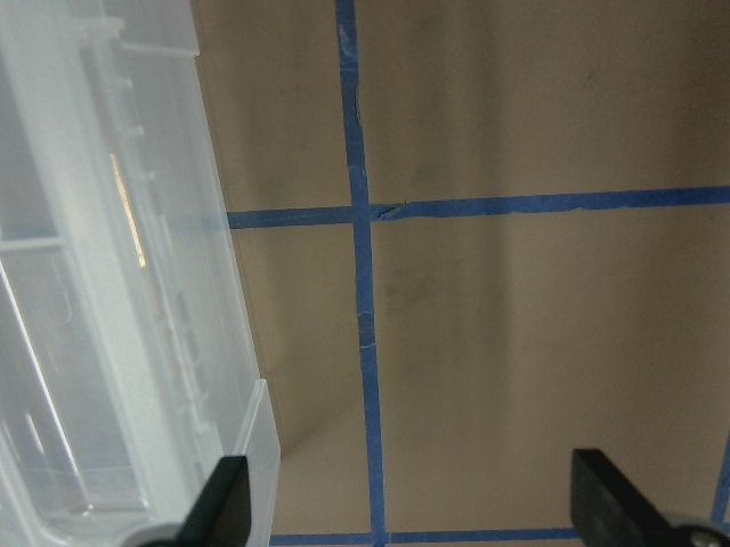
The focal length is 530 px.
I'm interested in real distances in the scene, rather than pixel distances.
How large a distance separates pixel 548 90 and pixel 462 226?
3.27 inches

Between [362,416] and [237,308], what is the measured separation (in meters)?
0.107

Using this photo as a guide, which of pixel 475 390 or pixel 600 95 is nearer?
pixel 600 95

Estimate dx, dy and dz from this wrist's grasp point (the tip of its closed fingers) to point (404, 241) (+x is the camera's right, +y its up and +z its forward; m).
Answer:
(0.009, 0.076, 0.144)

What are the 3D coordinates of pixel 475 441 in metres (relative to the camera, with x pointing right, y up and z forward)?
(0.071, -0.111, 0.350)

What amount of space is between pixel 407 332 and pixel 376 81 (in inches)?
5.72

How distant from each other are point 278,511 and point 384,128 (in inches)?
10.64

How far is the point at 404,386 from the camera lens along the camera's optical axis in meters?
0.337

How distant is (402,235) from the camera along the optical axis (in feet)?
0.994

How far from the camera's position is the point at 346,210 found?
29.9 cm

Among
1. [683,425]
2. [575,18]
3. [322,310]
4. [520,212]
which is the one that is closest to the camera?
[575,18]

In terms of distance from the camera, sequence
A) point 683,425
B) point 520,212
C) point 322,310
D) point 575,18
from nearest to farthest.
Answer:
point 575,18, point 520,212, point 322,310, point 683,425

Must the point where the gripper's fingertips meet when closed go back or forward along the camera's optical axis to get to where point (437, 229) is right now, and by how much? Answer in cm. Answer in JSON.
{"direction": "forward", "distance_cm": 14.2}

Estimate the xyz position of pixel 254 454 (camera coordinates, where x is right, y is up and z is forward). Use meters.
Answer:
(-0.066, -0.106, 0.310)

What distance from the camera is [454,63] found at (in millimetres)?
272

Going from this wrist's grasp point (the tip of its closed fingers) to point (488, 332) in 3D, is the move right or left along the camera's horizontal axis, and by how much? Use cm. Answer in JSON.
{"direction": "right", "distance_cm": 6.2}

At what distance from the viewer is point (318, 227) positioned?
30.2 cm

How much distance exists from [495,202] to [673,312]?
0.129m

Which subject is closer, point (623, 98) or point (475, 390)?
point (623, 98)

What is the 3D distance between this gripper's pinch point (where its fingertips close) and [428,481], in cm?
22.1

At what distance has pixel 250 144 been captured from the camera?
0.287 m

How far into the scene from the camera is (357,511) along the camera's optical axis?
0.371 m

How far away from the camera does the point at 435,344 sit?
0.326 meters

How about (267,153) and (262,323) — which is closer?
(267,153)

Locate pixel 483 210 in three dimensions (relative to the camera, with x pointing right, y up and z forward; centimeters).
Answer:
(6.5, 3.6, 29.7)

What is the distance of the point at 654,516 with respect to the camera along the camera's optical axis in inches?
4.35

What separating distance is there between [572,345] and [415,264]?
0.360 feet
